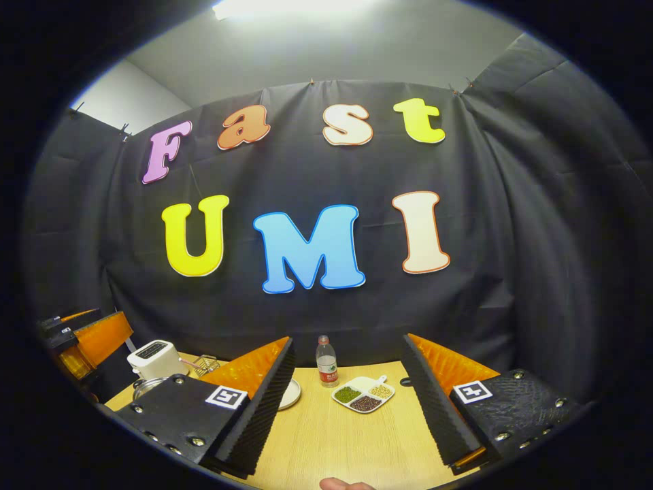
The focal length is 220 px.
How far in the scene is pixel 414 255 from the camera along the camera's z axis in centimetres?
66.3

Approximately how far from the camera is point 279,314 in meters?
0.71

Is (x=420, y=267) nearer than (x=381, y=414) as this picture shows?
No

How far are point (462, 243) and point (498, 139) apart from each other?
0.51 metres

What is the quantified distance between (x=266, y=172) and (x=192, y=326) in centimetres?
75.0

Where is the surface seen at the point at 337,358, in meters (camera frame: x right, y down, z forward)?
(0.034, 0.465, 0.693)

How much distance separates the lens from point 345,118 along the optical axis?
2.286ft

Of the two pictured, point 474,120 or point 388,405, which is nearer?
point 388,405

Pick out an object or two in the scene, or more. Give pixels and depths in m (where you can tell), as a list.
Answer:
- wire basket (205,365)
- divided dish (363,393): 0.492 m
- toaster (155,357)
- bottle (326,371): 0.566 m

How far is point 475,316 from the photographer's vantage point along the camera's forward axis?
611 mm

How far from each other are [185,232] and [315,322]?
62.3cm

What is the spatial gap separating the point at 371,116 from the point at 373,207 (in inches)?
16.50

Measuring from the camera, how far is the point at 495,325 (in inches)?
22.25

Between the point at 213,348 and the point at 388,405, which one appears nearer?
the point at 388,405

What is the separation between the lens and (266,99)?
71.1 centimetres

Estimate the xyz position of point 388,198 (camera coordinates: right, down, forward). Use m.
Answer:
(0.202, -0.175, 0.680)

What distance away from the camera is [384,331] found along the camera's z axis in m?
0.68

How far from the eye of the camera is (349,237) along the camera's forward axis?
2.262ft
